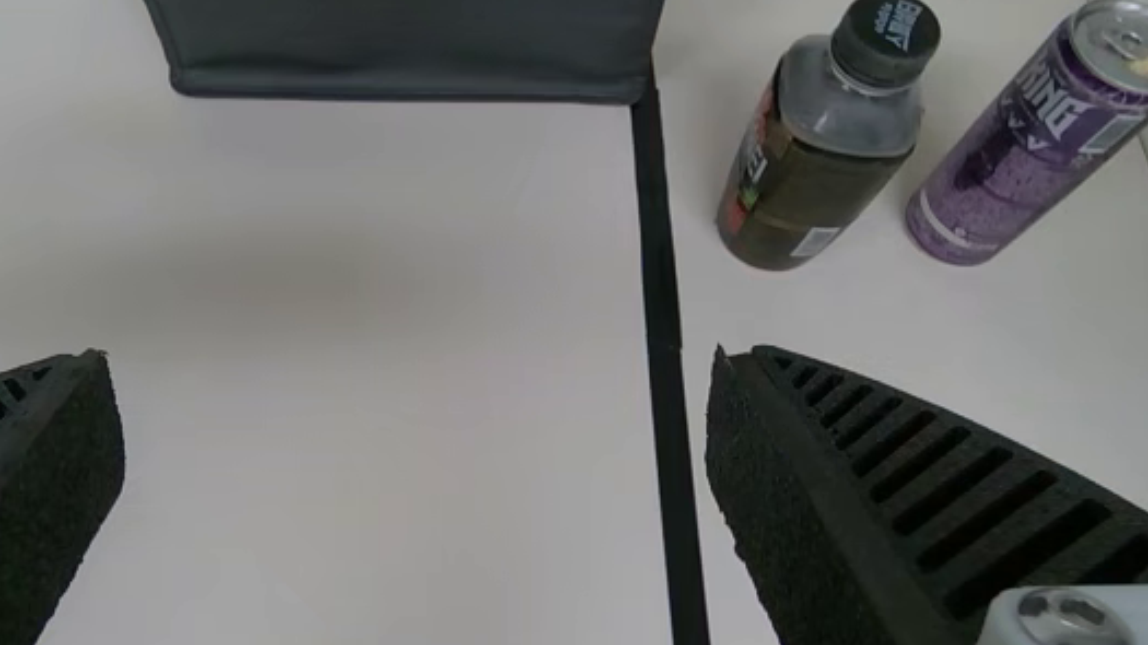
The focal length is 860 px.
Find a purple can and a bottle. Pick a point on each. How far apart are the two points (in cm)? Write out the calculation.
Purple can: at (1098, 79), depth: about 36.7 cm
Bottle: at (836, 121), depth: about 38.2 cm
Difference across the image: about 10.9 cm
Depth difference = 38.2 - 36.7 = 1.5 cm
Total distance = sqrt(difference across the image^2 + depth difference^2) = sqrt(10.9^2 + 1.5^2) = 11.0 cm
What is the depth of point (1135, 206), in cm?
52.4
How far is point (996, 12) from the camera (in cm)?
59.2
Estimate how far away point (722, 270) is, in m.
0.497
